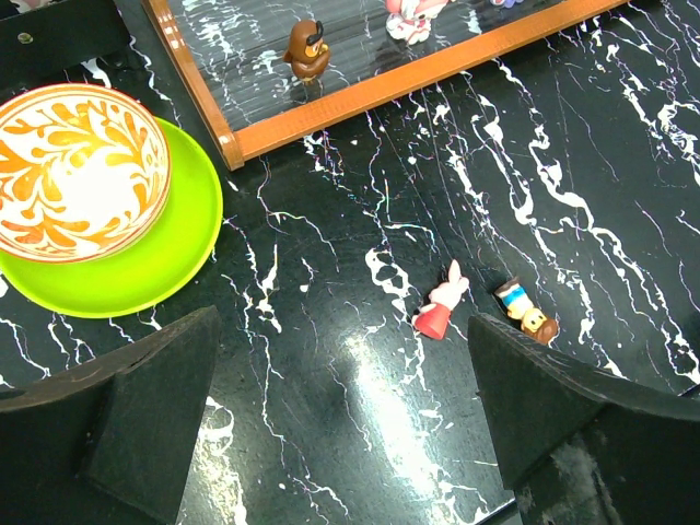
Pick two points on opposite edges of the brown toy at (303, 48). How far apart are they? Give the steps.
Actual size ≈ 2.9 cm
Endpoints: (288, 44), (329, 57)
Size in the image = sqrt((329 - 288)^2 + (57 - 44)^2) = 43 px
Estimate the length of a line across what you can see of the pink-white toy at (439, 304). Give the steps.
Actual size ≈ 5.4 cm
Endpoints: (424, 334), (458, 268)
Size in the image = sqrt((458 - 424)^2 + (334 - 268)^2) = 74 px
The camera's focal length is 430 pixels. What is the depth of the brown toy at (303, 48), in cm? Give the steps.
Depth = focal length * actual size / size in the image = 430 * 2.9 / 43 = 29.0 cm
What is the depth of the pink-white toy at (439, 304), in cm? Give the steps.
Depth = focal length * actual size / size in the image = 430 * 5.4 / 74 = 31.4 cm
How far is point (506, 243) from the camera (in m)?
0.34
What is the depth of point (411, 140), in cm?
35.0
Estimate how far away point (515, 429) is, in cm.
10.9
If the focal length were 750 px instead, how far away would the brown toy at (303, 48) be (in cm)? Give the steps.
Depth = focal length * actual size / size in the image = 750 * 2.9 / 43 = 50.6 cm
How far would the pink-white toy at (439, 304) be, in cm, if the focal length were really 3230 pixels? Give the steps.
Depth = focal length * actual size / size in the image = 3230 * 5.4 / 74 = 235.7 cm
